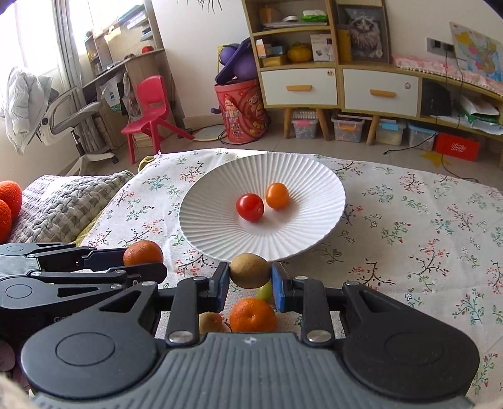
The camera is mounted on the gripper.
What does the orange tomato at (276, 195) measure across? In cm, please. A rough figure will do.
3 cm wide.
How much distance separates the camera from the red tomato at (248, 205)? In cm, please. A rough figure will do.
The red tomato at (248, 205) sits about 29 cm away.
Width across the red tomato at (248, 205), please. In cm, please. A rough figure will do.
Maybe 3 cm.
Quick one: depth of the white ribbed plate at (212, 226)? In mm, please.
It's about 287 mm away.
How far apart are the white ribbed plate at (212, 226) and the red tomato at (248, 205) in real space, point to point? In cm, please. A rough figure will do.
It comes to 5 cm.
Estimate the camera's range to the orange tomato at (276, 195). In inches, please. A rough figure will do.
Estimated at 12 in.
